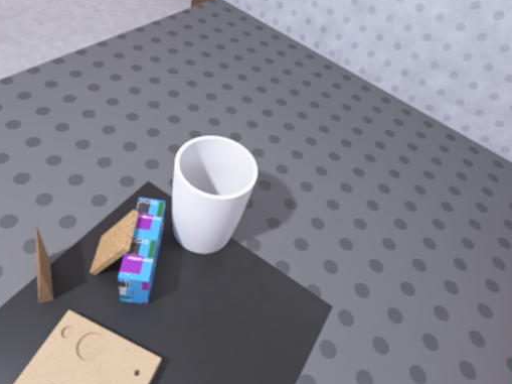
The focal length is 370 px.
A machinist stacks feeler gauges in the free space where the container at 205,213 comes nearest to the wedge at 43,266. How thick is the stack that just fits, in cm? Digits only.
17.6
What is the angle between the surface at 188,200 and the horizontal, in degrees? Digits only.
89
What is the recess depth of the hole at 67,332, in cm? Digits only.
0.5
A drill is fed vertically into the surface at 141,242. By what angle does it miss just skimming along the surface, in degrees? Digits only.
90
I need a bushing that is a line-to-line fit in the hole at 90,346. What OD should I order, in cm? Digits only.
3.3
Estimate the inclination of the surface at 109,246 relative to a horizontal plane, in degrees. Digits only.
60
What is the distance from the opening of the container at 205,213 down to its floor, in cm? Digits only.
14.7
